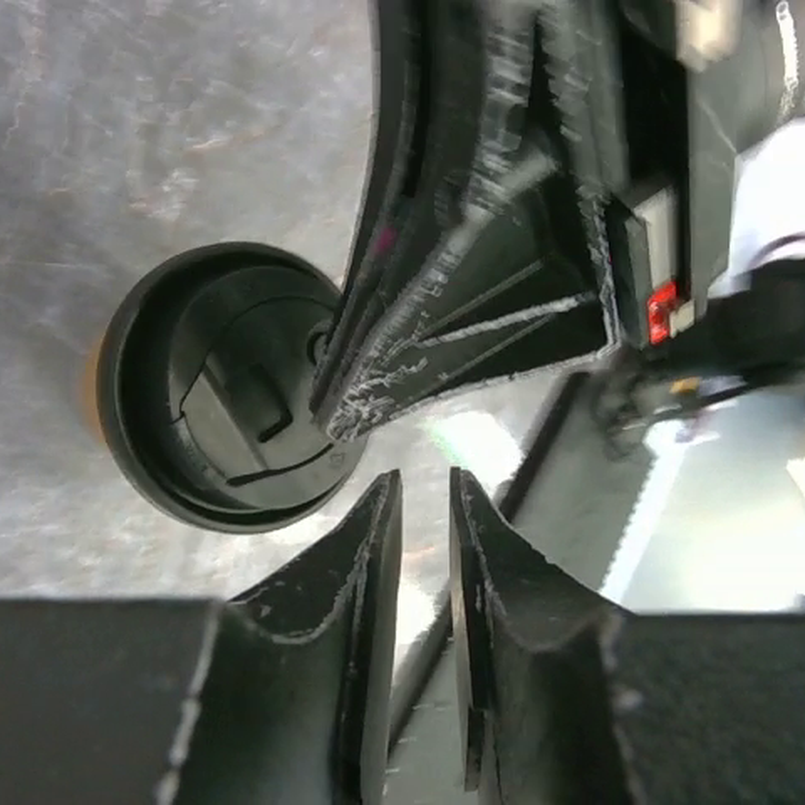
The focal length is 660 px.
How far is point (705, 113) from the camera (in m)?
0.10
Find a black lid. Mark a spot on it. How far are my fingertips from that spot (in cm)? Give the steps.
Where the fingertips would meet: at (423, 487), depth ≈ 14.9 cm
Black lid: at (213, 342), depth ≈ 17.8 cm
Forward = object depth - fingertip depth = 17.8 - 14.9 = 2.9 cm
Right of the fingertips ≈ -5.7 cm
Down from the fingertips ≈ -3.5 cm
Straight-line distance = √(forward² + right² + down²) = √(2.9² + (-5.7)² + (-3.5)²) = 7.3 cm
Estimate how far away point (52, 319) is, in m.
0.24
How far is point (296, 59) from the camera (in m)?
0.31
